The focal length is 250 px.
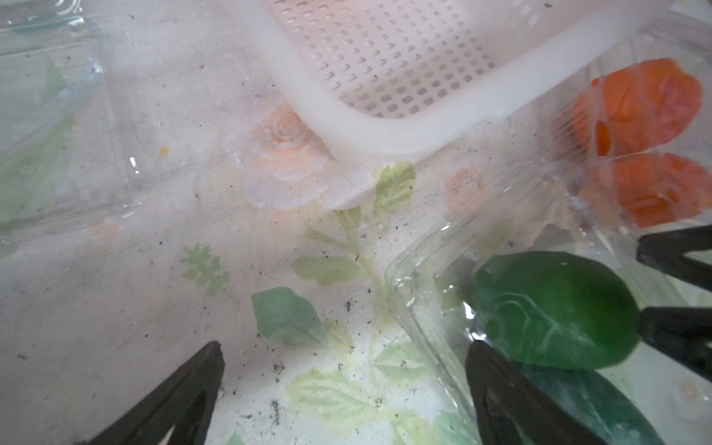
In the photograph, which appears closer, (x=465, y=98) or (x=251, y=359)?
(x=465, y=98)

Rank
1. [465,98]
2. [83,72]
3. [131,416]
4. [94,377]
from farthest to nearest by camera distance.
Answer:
[83,72] → [94,377] → [465,98] → [131,416]

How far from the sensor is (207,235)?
0.163m

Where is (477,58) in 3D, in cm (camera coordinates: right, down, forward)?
(11.7, -13.3, 22.5)

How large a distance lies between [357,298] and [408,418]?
75 millimetres

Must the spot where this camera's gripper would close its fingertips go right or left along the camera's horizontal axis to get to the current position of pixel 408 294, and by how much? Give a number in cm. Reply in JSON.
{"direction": "right", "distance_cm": 4.2}

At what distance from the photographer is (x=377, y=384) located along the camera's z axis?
15.7 cm

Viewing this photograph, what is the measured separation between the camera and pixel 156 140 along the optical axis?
0.172m

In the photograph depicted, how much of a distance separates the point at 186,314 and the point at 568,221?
287 millimetres

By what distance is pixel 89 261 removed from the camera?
15.0 cm

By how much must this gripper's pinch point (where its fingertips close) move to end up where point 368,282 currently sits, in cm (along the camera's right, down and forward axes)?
(1.4, -0.8, 7.5)

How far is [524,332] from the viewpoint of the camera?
0.427 ft

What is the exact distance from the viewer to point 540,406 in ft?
0.209

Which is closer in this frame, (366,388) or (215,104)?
(366,388)

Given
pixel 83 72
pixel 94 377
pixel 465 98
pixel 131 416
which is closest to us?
pixel 131 416

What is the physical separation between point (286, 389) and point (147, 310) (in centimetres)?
9.4

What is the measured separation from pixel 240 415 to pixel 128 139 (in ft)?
0.593

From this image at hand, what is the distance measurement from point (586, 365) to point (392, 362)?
0.324 feet

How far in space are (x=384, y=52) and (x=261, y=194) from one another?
0.495 ft

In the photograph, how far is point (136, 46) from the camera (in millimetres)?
185

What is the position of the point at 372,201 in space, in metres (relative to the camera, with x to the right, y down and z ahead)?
(0.017, -0.009, 0.184)

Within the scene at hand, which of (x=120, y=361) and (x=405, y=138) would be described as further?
(x=120, y=361)

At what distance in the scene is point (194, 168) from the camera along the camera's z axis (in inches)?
6.73

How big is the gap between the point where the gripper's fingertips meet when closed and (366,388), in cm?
8.0

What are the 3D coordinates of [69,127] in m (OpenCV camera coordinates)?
(-0.186, -0.055, 0.165)

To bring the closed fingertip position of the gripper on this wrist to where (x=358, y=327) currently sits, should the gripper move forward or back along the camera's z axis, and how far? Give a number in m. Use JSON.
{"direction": "forward", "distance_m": 0.068}

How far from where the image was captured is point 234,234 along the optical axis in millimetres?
165
